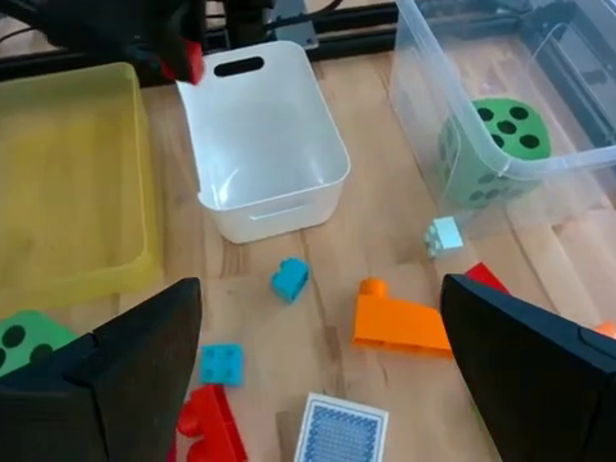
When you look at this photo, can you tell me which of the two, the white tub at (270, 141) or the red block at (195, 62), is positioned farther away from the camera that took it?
The white tub sits farther back.
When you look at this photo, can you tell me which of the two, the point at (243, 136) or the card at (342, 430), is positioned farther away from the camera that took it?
The point at (243, 136) sits farther back.
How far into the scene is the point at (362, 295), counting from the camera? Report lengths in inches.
Depth: 14.4 in.
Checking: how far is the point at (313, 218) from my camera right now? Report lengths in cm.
About 41.4 cm.
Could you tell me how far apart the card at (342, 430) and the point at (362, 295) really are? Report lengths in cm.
I'd say 10.9 cm.
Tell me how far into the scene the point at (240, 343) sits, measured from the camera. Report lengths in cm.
About 37.7 cm from the camera.
